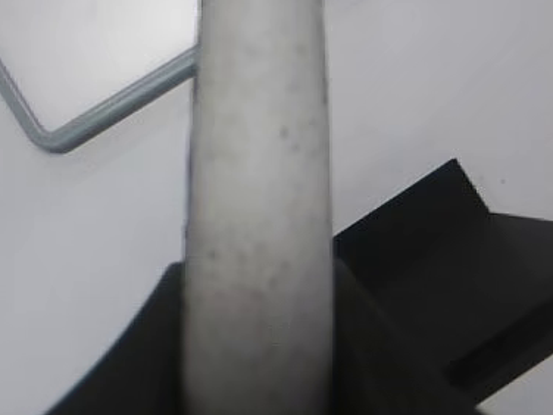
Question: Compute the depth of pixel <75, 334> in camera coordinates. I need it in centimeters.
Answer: ~34.3 centimeters

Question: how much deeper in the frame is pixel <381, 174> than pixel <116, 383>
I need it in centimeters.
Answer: ~26.2 centimeters

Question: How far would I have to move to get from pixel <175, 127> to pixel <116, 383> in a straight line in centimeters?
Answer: ~26.6 centimeters

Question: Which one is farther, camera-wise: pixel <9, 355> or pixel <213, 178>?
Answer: pixel <9, 355>

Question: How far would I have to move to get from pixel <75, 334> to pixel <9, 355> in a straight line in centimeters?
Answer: ~3.2 centimeters

